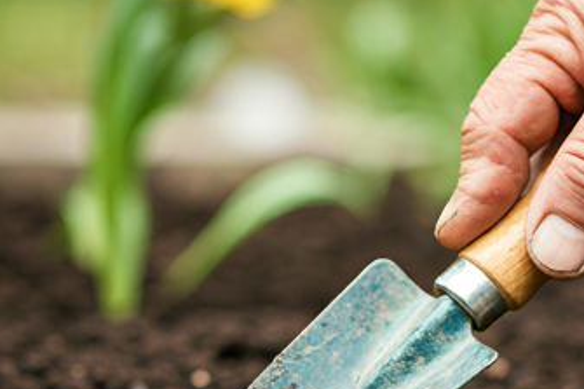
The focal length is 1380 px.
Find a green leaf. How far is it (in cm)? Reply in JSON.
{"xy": [271, 206], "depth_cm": 61.6}
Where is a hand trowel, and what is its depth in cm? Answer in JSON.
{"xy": [380, 358], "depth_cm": 47.2}
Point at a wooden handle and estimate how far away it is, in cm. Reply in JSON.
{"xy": [515, 252], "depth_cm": 46.4}
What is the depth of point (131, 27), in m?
0.607
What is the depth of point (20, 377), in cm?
54.6
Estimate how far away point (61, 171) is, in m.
0.772
